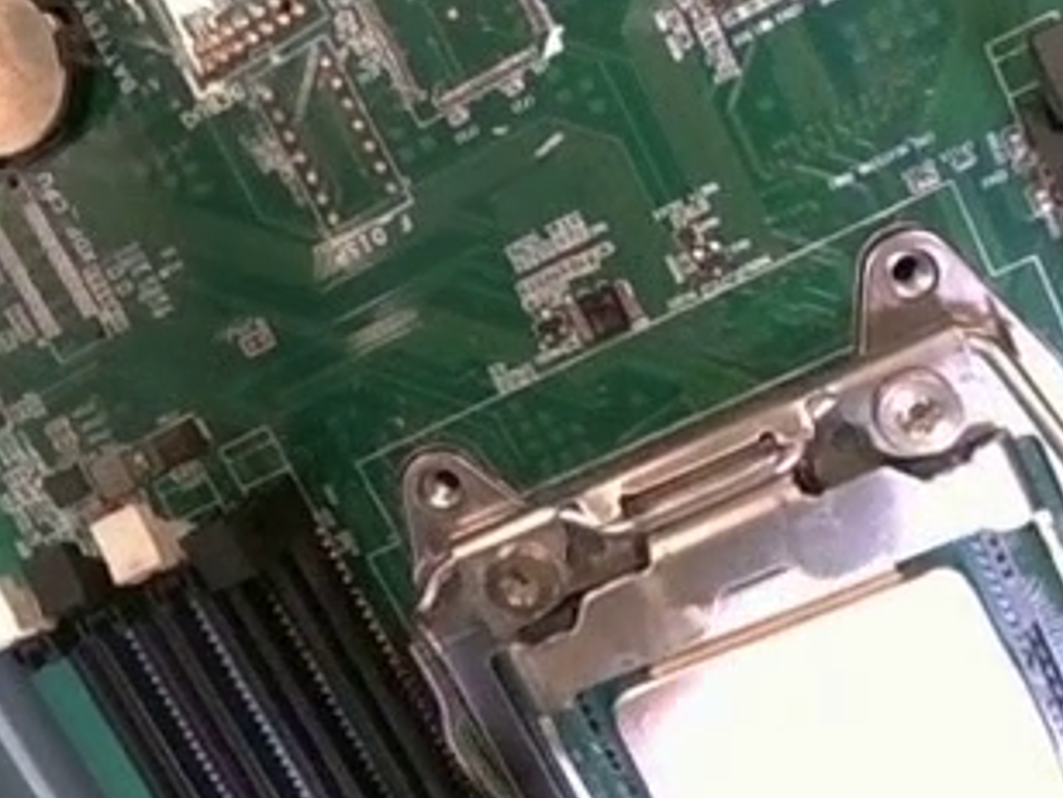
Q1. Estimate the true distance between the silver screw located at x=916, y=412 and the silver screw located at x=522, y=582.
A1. around 4.6 cm

